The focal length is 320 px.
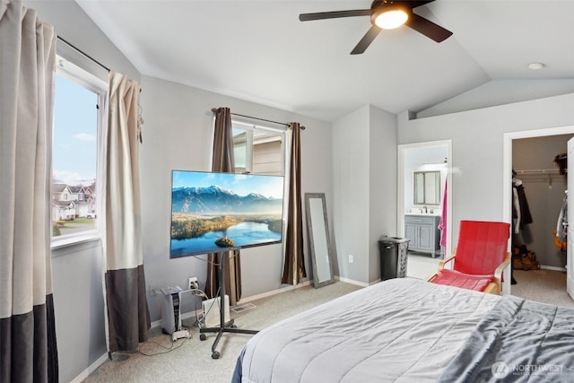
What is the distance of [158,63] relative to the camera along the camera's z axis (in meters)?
2.97

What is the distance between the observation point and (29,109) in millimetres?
1555

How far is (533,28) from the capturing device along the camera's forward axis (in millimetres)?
2836

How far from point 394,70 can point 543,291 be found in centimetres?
358

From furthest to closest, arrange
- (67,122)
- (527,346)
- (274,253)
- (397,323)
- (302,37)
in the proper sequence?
(274,253)
(302,37)
(67,122)
(397,323)
(527,346)

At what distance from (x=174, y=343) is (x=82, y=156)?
1.74 meters

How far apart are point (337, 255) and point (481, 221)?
1989 millimetres

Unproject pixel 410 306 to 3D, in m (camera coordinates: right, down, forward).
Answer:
(0.73, 0.68, 1.92)

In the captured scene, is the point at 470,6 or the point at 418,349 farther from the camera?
the point at 470,6

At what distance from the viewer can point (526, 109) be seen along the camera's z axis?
4023mm

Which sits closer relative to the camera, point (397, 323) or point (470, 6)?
point (397, 323)

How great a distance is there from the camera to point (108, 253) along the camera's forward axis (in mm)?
2451

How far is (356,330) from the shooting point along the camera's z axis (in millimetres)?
1585

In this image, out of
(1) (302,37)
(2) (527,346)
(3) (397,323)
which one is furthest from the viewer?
(1) (302,37)

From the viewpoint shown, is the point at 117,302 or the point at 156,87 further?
the point at 156,87

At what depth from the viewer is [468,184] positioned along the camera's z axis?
4.48m

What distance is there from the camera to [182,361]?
2.53 meters

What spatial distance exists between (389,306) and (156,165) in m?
2.47

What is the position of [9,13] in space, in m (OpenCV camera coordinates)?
(-1.23, -0.79, 1.44)

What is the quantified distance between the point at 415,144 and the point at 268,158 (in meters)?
2.32

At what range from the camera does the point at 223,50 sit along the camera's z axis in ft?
9.61

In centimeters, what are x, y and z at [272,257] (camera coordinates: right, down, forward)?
(-19, 87, 423)

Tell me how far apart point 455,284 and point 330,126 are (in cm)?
286
